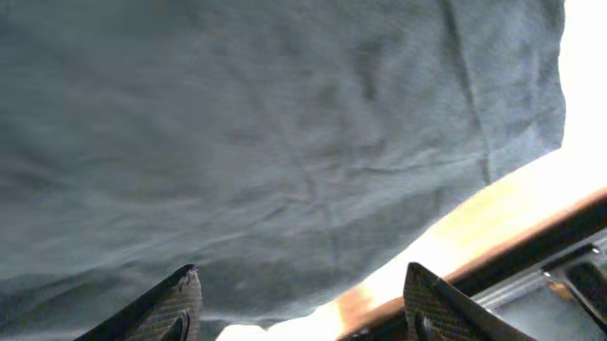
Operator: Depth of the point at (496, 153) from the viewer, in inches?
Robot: about 6.7 inches
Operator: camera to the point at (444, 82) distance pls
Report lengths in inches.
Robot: about 5.3 inches
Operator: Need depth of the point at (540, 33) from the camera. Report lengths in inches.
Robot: about 5.0 inches
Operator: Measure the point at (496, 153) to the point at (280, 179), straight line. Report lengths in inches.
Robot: about 4.8 inches
